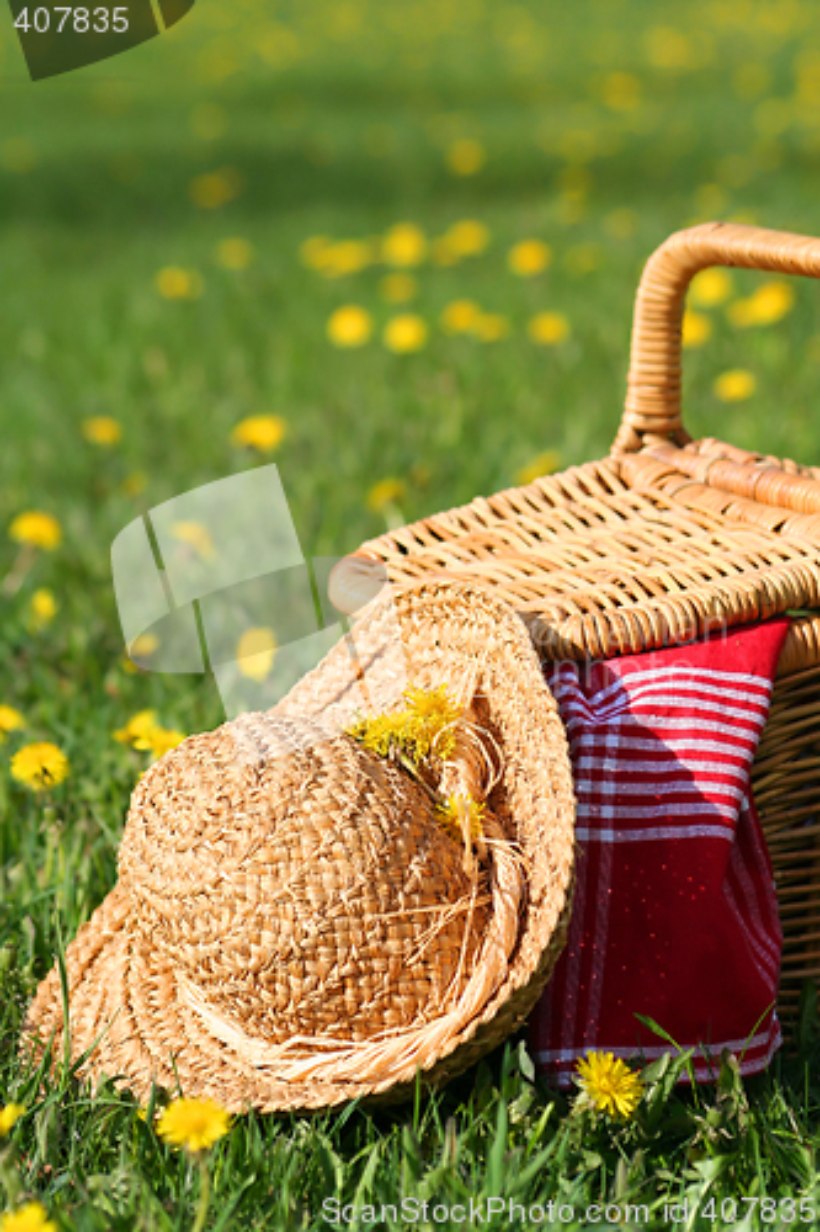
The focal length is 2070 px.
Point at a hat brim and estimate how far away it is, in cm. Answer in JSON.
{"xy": [336, 691], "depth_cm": 124.9}
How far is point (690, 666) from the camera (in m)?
1.163
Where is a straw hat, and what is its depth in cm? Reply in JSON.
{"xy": [336, 875], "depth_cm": 109.2}
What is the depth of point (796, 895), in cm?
123.5
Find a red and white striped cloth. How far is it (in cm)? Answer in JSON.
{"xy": [668, 861], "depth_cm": 114.1}
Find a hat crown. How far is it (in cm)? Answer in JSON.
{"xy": [299, 883], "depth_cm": 109.2}
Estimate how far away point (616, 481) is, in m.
1.377
